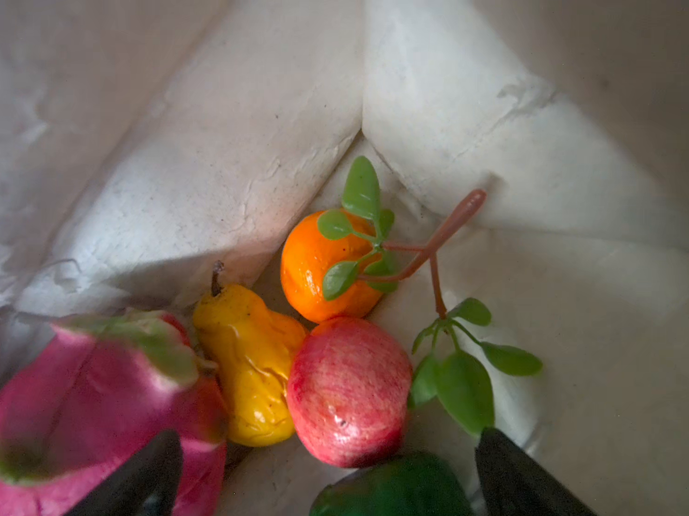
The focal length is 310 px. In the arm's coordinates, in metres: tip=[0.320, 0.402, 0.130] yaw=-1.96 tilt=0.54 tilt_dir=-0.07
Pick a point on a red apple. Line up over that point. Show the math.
Red apple: at (348, 391)
Going straight down, the gripper lands at: (338, 408)
Gap right in the image ≈ 0.004 m
Gap up in the image ≈ 0.006 m
Image right, in the arm's axes = (cos(yaw), sin(yaw)) = (cos(-1.96), sin(-1.96)) = (-0.379, -0.925)
Image up, in the arm's axes = (-sin(yaw), cos(yaw)) = (0.925, -0.379)
Move = gap right × image right + gap up × image up = 0.004 × (-0.379, -0.925) + 0.006 × (0.925, -0.379) = (0.004, -0.006) m
Target = tip + move = (0.320, 0.402) + (0.004, -0.006) = (0.324, 0.396) m
Length of the move = √(0.004² + (-0.006)²) = 0.007 m
Already lined up (within 0.02 m)? 0.007 < 0.02, so yes
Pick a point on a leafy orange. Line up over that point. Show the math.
Leafy orange: at (312, 270)
Going straight down, the gripper lands at: (338, 408)
Gap right in the image ≈ -0.017 m
Gap up in the image ≈ 0.052 m
Image right, in the arm's axes = (cos(yaw), sin(yaw)) = (cos(-1.96), sin(-1.96)) = (-0.379, -0.925)
Image up, in the arm's axes = (-sin(yaw), cos(yaw)) = (0.925, -0.379)
Move = gap right × image right + gap up × image up = -0.017 × (-0.379, -0.925) + 0.052 × (0.925, -0.379) = (0.055, -0.004) m
Target = tip + move = (0.320, 0.402) + (0.055, -0.004) = (0.375, 0.398) m
Length of the move = √(0.055² + (-0.004)²) = 0.055 m
Already lined up (within 0.02 m)? 0.055 ≥ 0.02, so no
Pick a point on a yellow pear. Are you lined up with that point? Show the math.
Yellow pear: at (254, 367)
Going straight down, the gripper lands at: (338, 408)
Gap right in the image ≈ -0.043 m
Gap up in the image ≈ 0.008 m
Image right, in the arm's axes = (cos(yaw), sin(yaw)) = (cos(-1.96), sin(-1.96)) = (-0.379, -0.925)
Image up, in the arm's axes = (-sin(yaw), cos(yaw)) = (0.925, -0.379)
Move = gap right × image right + gap up × image up = -0.043 × (-0.379, -0.925) + 0.008 × (0.925, -0.379) = (0.024, 0.037) m
Target = tip + move = (0.320, 0.402) + (0.024, 0.037) = (0.344, 0.439) m
Length of the move = √(0.024² + 0.037²) = 0.044 m
Lined up (within 0.02 m)? 0.044 ≥ 0.02, so no
